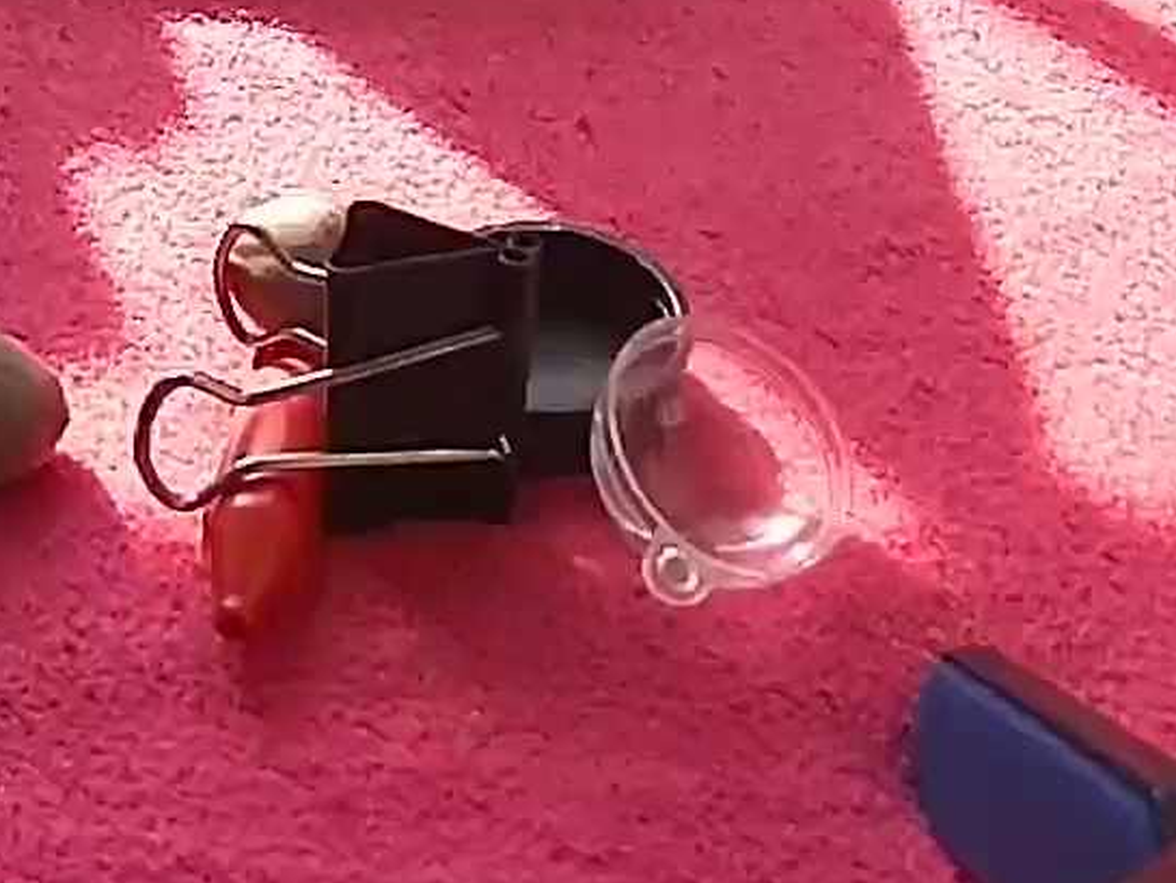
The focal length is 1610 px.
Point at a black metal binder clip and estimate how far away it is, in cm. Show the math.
Pixel: (430, 309)
Endpoints: (325, 474), (352, 208)
Apparent span = √((352 - 325)² + (474 - 208)²) = 267 px
True span ≈ 2.7 cm
Distance = focal length × true span / apparent span = 1610 × 2.7 / 267 = 16.3 cm
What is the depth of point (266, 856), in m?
0.135
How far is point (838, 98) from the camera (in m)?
0.238
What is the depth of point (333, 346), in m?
0.160
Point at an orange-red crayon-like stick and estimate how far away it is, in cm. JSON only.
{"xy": [262, 542], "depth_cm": 15.5}
